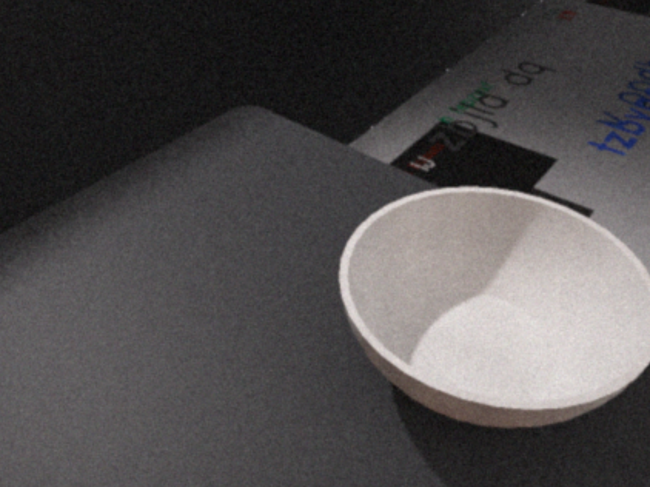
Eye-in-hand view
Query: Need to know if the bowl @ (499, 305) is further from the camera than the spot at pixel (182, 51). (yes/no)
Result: no
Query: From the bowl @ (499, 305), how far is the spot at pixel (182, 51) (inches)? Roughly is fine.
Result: 21
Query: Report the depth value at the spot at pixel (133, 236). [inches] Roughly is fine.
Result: 13
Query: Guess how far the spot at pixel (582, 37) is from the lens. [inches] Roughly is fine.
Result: 20
